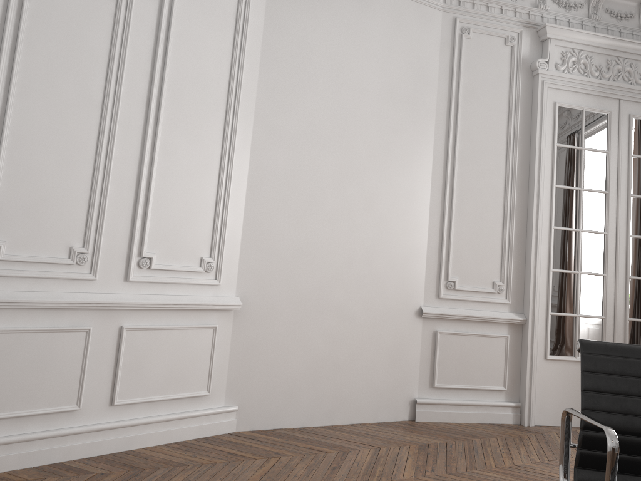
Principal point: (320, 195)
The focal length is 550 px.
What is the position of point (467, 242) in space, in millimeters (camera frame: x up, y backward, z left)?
(-357, -4251, -1133)

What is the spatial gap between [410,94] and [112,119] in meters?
2.22

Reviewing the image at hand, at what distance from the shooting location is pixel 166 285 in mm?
3140

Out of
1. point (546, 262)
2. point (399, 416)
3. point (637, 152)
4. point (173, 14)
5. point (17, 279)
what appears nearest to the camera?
point (17, 279)

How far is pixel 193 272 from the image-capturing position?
128 inches

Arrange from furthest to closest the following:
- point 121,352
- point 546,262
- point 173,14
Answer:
point 546,262, point 173,14, point 121,352

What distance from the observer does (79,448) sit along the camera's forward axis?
2765 millimetres

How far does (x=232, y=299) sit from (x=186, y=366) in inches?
18.3

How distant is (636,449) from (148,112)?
2680 mm

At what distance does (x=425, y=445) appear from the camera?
11.4 feet

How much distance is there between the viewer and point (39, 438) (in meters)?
2.64

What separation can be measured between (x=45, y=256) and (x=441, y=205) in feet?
9.02

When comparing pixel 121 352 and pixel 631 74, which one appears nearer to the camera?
pixel 121 352

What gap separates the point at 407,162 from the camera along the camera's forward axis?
4.14m

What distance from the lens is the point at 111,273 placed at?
2.93 metres

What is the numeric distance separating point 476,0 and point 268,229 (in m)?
2.54

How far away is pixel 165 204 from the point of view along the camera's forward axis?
3149mm

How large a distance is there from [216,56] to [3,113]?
50.0 inches

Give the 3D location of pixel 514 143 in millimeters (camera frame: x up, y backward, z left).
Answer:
(418, -4414, -1545)

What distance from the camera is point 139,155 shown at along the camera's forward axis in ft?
10.0

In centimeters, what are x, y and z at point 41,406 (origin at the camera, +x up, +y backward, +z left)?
(-102, -266, 135)

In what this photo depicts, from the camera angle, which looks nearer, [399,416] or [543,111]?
[399,416]
